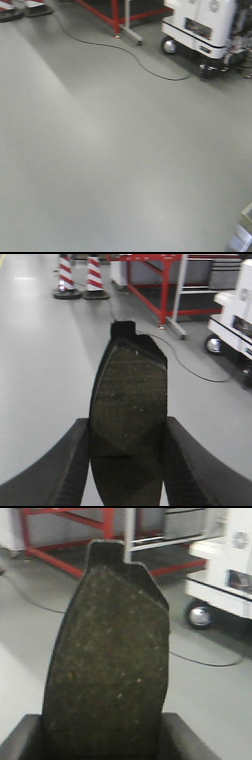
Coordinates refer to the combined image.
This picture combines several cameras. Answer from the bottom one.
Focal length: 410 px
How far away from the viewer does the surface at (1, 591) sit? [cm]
Depth: 302.7 cm.
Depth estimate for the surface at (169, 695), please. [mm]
The surface at (169, 695) sits about 1918 mm away.
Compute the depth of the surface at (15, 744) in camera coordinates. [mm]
Approximately 94 mm.
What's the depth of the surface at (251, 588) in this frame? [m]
About 2.207 m.
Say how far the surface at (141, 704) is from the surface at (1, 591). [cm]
The distance is about 303.7 cm.
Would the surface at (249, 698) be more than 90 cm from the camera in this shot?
Yes.
